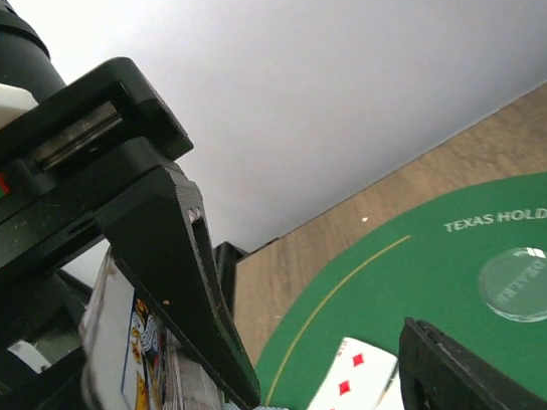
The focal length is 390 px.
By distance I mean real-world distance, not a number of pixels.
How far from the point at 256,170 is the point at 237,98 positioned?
0.113 meters

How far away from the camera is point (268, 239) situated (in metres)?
0.663

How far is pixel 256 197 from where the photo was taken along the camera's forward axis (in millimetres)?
611

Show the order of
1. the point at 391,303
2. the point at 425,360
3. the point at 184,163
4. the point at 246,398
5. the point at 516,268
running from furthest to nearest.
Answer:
the point at 184,163 → the point at 391,303 → the point at 516,268 → the point at 246,398 → the point at 425,360

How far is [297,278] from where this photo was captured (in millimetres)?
481

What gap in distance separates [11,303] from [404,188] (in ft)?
1.415

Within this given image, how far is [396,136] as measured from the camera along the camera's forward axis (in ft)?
1.794

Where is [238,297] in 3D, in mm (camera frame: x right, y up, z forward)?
(-47, -125, 530)

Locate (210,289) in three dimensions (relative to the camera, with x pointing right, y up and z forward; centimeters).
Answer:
(-1.8, -2.4, 11.3)

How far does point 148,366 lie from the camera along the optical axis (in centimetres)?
8.1

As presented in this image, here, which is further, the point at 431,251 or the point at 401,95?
the point at 401,95

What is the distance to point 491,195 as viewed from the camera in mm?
381

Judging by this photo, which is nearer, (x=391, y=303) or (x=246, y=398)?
(x=246, y=398)

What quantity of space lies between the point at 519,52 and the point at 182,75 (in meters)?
0.418

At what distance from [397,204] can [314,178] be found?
0.161m

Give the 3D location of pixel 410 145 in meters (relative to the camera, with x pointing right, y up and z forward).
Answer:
(0.194, 0.085, 0.555)

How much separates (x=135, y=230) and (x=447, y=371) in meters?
0.073

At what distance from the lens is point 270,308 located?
18.81 inches

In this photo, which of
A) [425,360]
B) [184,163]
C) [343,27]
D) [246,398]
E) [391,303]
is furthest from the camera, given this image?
[184,163]

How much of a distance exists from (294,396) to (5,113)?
356mm

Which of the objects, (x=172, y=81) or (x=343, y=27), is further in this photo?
(x=172, y=81)

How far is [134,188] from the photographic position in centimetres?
9.4

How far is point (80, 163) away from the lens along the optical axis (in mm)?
98
